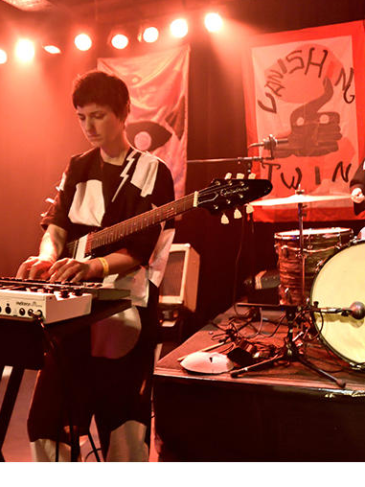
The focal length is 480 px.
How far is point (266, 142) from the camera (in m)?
3.530
